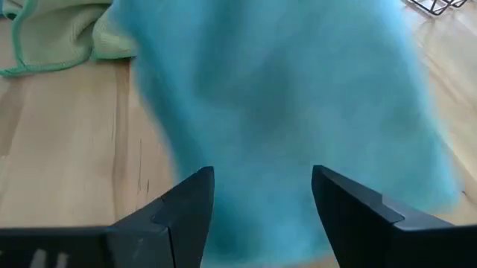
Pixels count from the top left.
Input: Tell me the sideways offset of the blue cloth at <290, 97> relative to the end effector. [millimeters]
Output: 23 millimeters right.
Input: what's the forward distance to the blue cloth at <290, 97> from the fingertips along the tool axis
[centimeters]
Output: Around 7.0 centimeters.
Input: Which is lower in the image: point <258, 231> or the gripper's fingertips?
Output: Point <258, 231>.
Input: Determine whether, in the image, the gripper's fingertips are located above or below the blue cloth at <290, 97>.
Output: Below.
